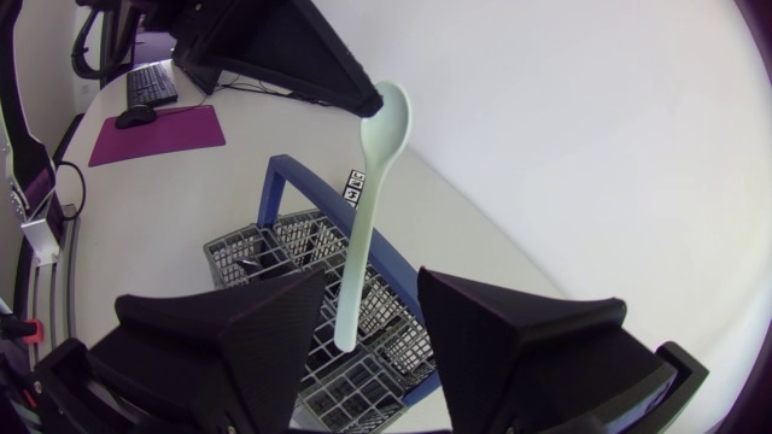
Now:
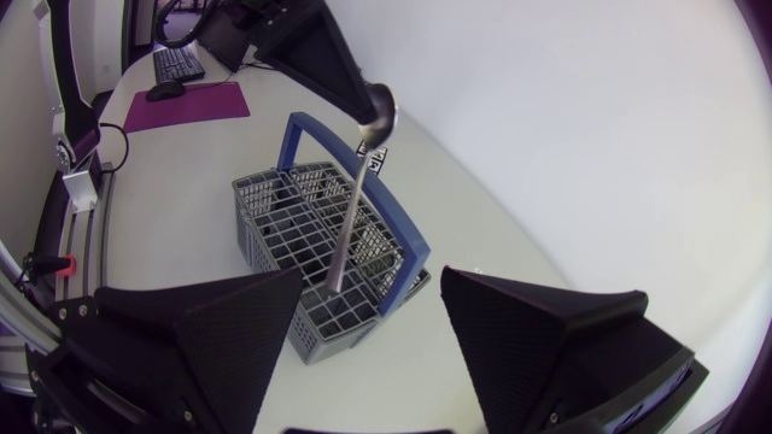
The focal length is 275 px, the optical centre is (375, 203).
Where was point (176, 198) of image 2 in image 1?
[146, 249]
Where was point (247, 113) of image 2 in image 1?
[223, 142]
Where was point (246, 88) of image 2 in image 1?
[222, 112]
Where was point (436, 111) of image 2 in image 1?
[427, 132]
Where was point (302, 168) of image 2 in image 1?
[288, 220]
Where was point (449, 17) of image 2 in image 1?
[439, 30]
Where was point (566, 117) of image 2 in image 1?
[570, 136]
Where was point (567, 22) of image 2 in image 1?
[568, 33]
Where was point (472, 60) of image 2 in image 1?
[466, 77]
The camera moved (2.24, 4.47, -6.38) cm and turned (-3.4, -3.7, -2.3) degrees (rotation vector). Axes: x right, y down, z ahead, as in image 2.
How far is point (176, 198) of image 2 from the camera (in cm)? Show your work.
Same point in image 1: (146, 249)
Lens distortion: too large to triangulate
Depth ≈ 38.0 cm
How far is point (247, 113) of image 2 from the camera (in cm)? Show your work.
Same point in image 1: (223, 142)
Lens distortion: too large to triangulate
Depth ≈ 62.8 cm
